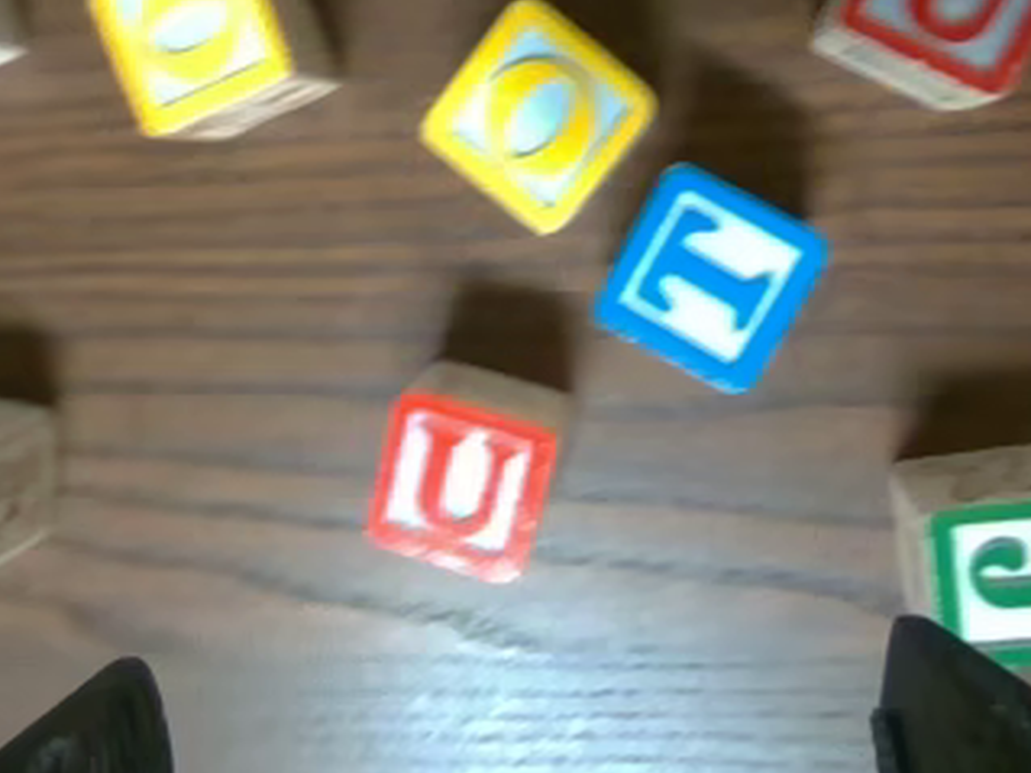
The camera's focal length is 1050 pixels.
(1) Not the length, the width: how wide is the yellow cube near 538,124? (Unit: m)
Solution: 0.030m
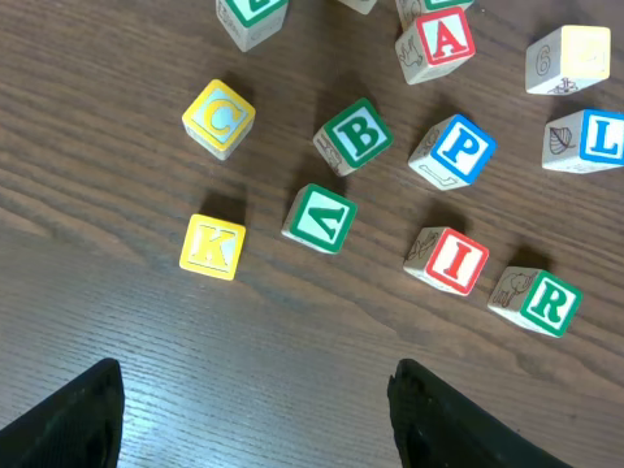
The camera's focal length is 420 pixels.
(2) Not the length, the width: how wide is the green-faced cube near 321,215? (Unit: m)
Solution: 0.033m
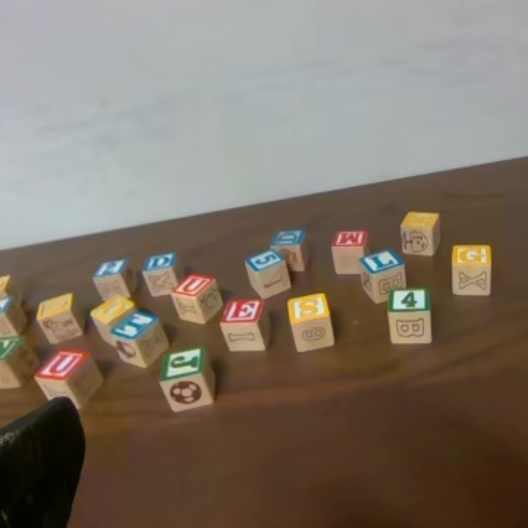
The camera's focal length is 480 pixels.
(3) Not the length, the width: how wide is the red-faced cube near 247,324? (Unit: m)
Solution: 0.036m
